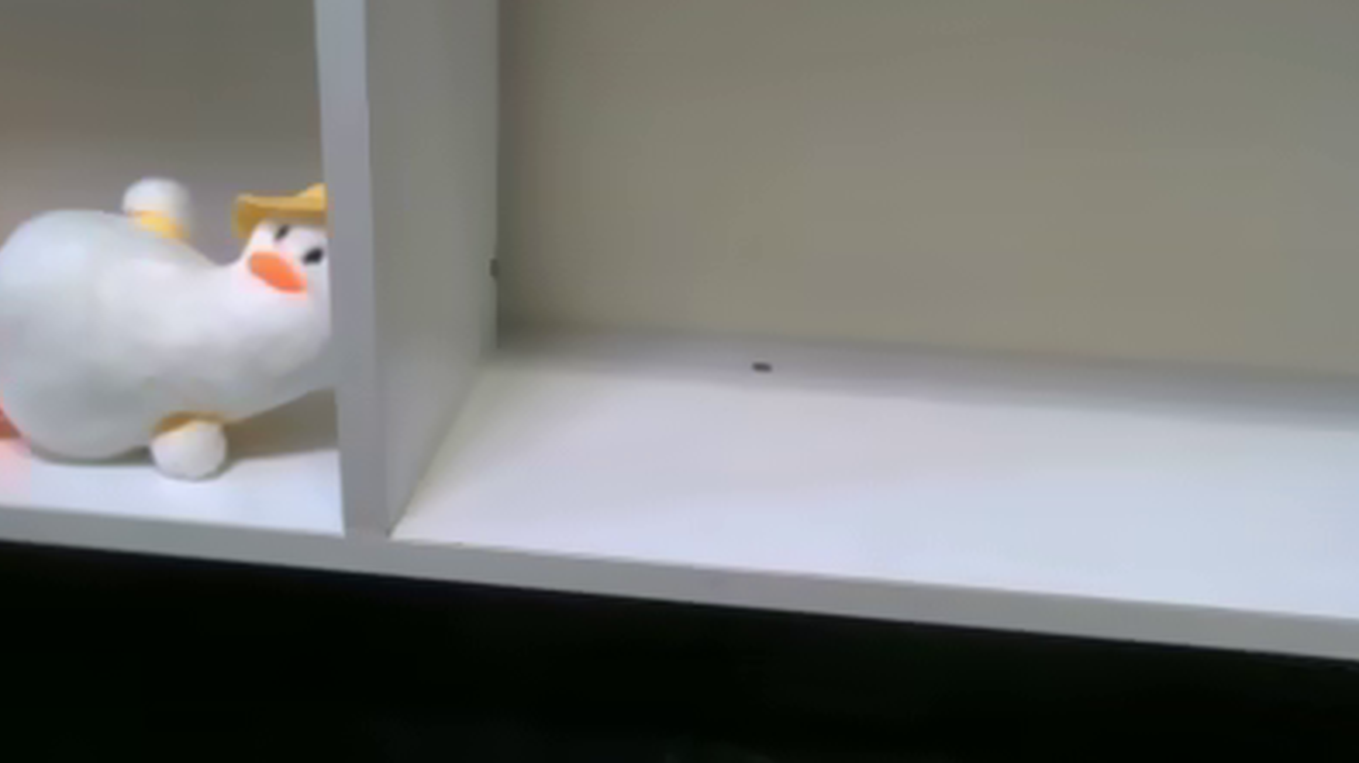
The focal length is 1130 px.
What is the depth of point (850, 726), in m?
0.390
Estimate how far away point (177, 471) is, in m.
0.348
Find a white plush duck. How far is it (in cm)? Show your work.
Location: (150, 343)
Endpoints: (71, 455), (82, 210)
Size in the image = √((82 - 71)² + (455 - 210)²) = 245 px
Physical size ≈ 7.4 cm
Distance = focal length · physical size / size in the image = 1130 · 7.4 / 245 = 34.1 cm
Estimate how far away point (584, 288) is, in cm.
49.1
